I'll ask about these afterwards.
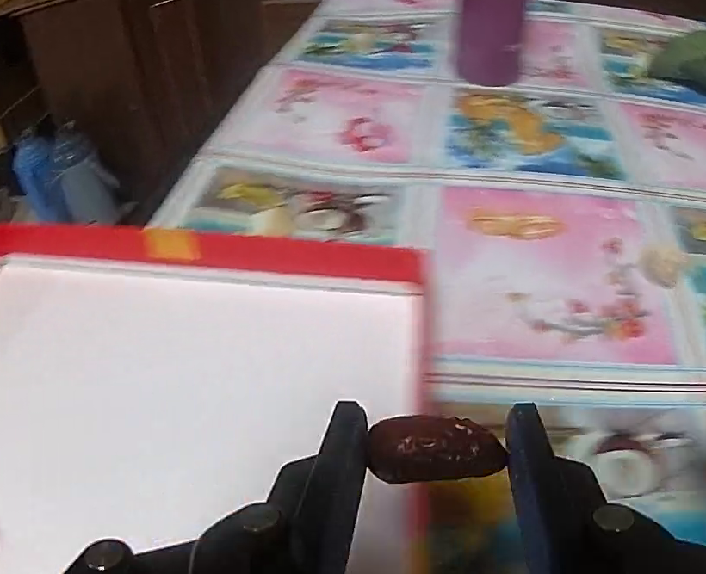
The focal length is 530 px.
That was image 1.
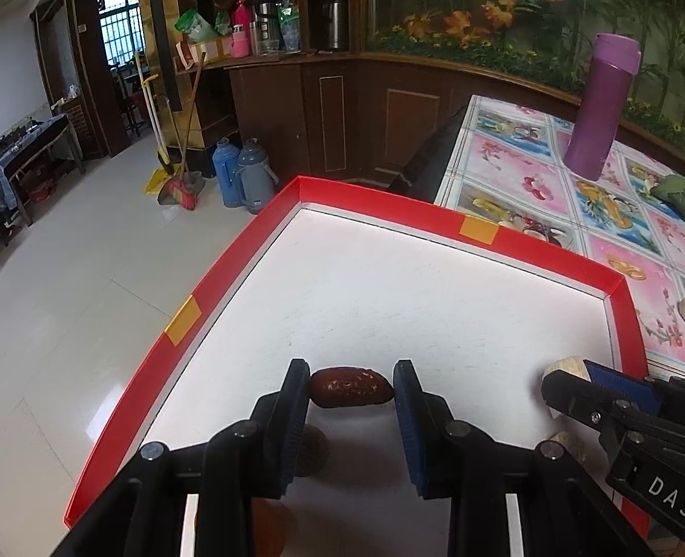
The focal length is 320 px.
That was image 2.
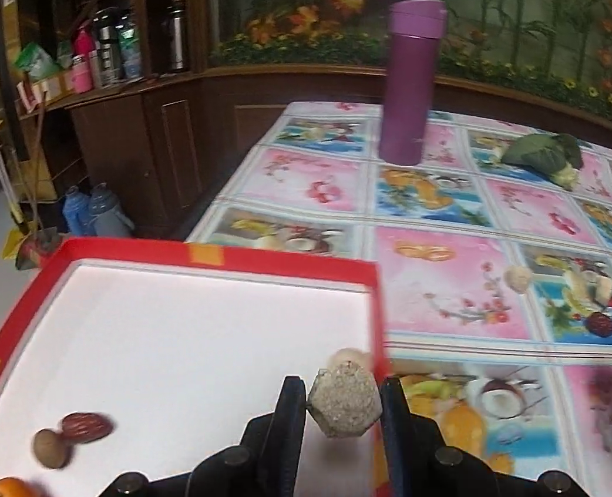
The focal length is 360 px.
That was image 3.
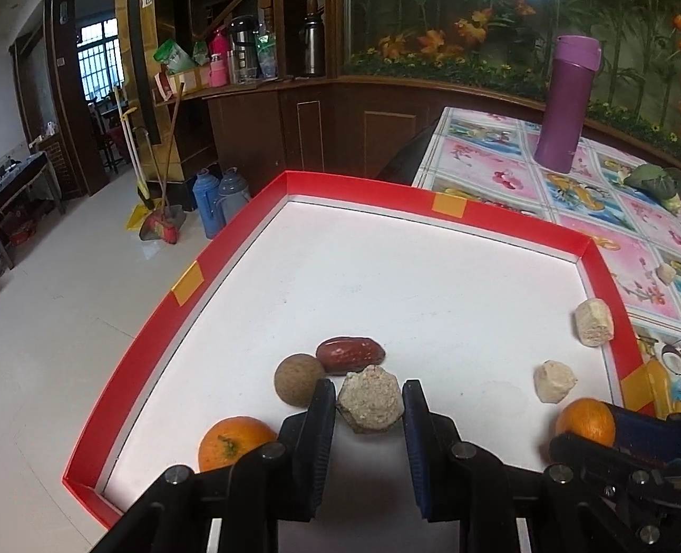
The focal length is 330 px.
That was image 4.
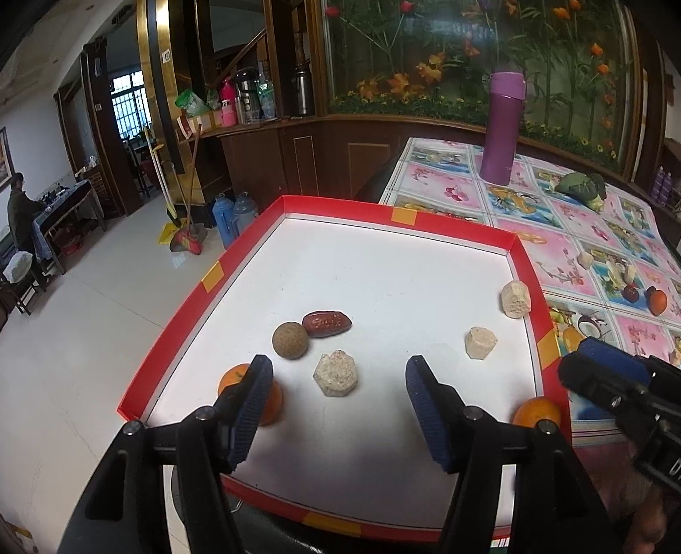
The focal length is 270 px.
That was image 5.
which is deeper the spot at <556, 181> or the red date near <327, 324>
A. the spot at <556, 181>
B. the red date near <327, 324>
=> A.
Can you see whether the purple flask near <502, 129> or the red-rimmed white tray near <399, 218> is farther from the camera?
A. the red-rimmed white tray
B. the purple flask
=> B.
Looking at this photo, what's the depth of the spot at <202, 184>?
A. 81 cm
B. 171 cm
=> B.
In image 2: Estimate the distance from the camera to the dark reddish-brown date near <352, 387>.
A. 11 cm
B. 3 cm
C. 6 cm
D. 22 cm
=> A.
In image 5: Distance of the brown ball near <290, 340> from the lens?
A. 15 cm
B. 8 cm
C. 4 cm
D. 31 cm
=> A.
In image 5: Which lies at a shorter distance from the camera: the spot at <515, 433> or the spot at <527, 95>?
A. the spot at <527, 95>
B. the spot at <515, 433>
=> B.
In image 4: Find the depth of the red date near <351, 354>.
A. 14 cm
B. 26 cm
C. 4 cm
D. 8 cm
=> A.
